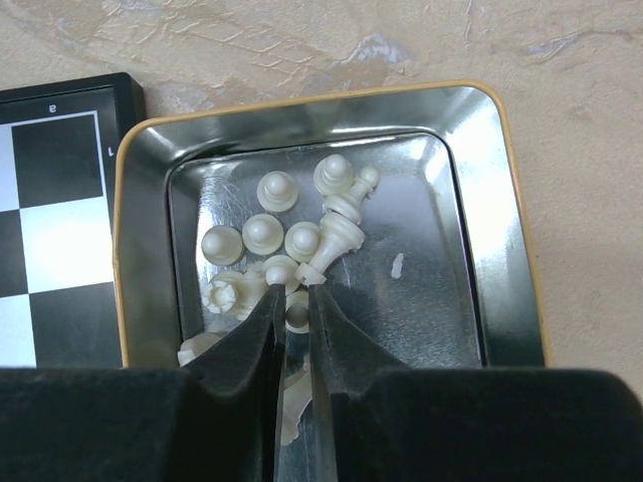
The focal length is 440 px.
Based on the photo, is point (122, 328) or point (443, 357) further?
point (443, 357)

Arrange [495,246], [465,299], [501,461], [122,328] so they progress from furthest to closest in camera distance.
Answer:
[465,299], [495,246], [122,328], [501,461]

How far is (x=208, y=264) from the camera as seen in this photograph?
0.17 m

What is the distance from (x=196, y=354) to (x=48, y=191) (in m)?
0.08

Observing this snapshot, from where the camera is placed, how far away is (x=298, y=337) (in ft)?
0.54

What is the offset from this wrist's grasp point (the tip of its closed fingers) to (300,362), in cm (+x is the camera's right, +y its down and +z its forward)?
(0.1, 2.8, 1.4)

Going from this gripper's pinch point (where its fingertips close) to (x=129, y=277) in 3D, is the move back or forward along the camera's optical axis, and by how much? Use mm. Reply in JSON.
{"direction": "back", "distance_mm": 23}

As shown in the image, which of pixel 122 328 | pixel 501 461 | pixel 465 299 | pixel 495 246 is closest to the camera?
pixel 501 461

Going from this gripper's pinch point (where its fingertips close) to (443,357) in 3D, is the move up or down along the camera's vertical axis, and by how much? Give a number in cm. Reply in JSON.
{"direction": "down", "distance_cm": 2.7}

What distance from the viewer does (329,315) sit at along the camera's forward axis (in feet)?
0.36

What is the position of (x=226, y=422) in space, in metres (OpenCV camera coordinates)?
(-0.010, 0.020, 0.046)

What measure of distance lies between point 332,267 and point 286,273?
21mm

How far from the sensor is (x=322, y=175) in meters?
0.16

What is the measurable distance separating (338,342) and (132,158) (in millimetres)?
85

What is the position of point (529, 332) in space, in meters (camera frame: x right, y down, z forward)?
(0.061, 0.027, 0.130)

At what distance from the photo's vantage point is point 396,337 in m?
0.17

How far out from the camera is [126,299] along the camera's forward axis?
0.403 ft

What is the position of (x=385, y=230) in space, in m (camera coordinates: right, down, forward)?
(0.024, -0.004, 0.170)

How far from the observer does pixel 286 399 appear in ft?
0.51

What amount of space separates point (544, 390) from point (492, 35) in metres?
0.19

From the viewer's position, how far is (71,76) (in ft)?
0.58

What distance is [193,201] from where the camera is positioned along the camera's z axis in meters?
0.17

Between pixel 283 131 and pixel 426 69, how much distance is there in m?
0.07

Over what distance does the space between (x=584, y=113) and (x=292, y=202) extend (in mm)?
125

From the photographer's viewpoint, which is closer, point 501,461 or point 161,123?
point 501,461

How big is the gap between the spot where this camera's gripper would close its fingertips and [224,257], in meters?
0.03

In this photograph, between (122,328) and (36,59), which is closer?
(122,328)
